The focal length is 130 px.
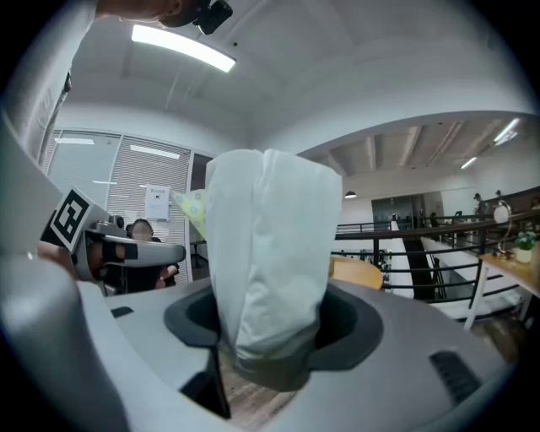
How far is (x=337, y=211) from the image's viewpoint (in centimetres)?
7.8

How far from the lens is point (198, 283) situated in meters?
0.08

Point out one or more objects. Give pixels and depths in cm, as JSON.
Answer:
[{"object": "white packet", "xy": [267, 253], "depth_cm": 6.8}]

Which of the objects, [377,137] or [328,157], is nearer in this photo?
[377,137]

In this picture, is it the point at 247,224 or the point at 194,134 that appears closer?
the point at 247,224

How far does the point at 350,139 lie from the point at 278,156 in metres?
1.59

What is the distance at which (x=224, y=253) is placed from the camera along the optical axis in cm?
7.2

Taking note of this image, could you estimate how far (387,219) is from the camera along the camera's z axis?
3.75m

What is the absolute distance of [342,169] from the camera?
4.46 m

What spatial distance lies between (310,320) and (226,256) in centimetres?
7.0

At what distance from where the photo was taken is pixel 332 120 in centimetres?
120.6

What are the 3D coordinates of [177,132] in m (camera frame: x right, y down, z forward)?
(-1.333, -1.167, 1.385)

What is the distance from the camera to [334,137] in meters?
1.19

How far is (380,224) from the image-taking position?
392.1 cm

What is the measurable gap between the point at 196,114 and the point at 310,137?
1.82 meters

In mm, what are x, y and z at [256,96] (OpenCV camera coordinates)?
(-268, -2092, 1767)

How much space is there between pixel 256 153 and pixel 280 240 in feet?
0.18

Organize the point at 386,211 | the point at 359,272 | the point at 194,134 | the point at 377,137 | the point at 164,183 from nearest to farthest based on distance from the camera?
the point at 359,272 < the point at 164,183 < the point at 194,134 < the point at 377,137 < the point at 386,211
